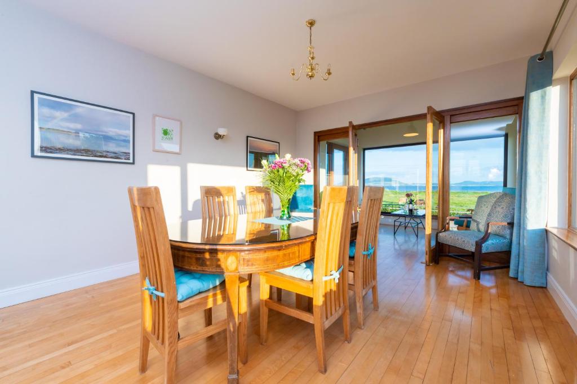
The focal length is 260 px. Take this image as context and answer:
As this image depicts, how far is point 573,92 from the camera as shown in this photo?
262cm

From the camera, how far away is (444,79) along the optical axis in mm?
3904

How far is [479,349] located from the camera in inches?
67.3

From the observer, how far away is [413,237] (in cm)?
543

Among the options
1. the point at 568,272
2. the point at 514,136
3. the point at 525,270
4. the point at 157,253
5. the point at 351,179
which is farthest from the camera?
the point at 351,179

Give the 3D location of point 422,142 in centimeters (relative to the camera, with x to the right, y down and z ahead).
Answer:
(331, -121, 639)

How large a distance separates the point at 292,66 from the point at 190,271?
3101mm

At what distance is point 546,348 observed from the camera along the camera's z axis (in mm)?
1710

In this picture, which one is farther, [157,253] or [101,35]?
[101,35]

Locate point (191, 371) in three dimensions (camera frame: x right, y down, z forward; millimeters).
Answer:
(-573, 1056, 1523)

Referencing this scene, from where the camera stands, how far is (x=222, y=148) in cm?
415

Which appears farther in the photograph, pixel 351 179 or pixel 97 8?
pixel 351 179

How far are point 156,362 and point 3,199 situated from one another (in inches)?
82.7

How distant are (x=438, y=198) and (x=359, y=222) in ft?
8.39

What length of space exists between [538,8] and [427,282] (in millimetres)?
2844

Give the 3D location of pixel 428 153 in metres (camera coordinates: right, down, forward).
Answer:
(1.97, -0.55, 3.63)

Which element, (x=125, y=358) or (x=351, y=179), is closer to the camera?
(x=125, y=358)

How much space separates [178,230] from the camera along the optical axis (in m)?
1.83

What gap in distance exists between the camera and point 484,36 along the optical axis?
112 inches

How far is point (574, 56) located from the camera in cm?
232

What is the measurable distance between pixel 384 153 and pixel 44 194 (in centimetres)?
706

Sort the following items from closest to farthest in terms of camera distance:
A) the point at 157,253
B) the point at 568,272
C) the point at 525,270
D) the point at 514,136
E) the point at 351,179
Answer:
1. the point at 157,253
2. the point at 568,272
3. the point at 525,270
4. the point at 514,136
5. the point at 351,179

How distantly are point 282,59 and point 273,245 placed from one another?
9.20 ft
